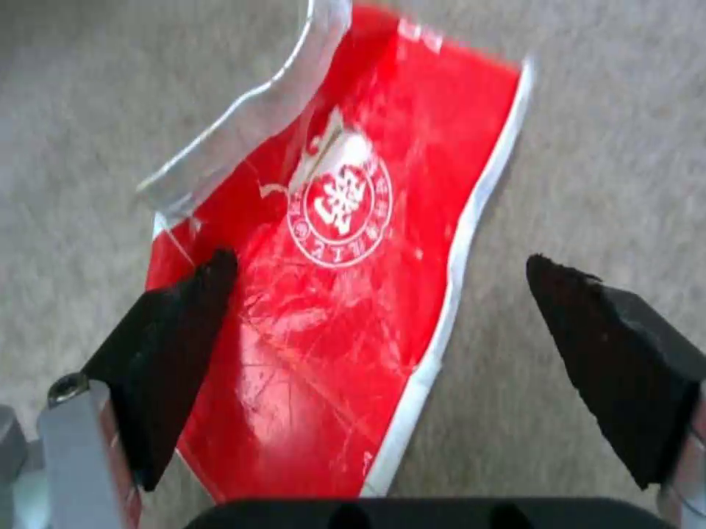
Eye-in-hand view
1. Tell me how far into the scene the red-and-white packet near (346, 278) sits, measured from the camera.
Approximately 12.4 cm.
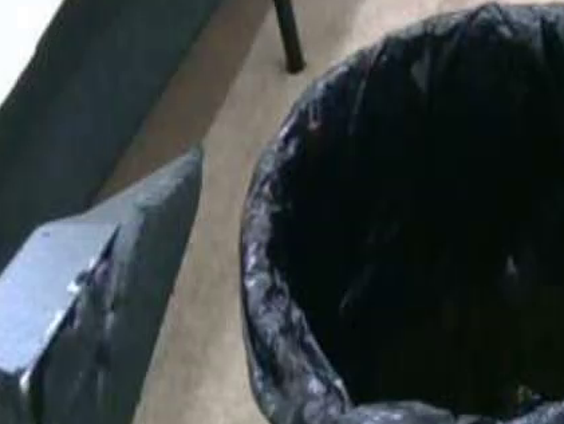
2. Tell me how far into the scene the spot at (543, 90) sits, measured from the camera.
Approximately 37.9 cm.
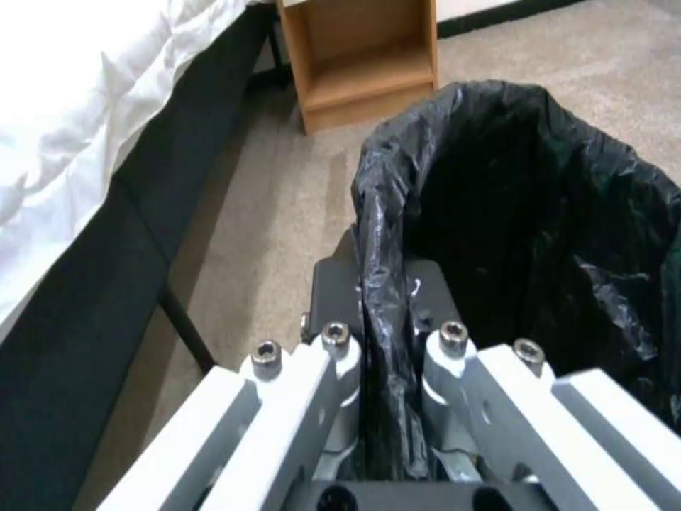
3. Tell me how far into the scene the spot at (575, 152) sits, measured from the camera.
Approximately 18.0 cm.
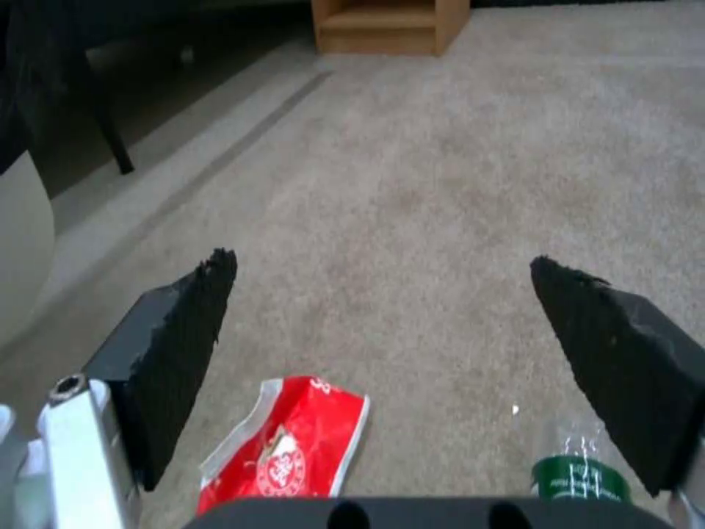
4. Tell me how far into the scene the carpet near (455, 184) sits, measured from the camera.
Approximately 56.6 cm.
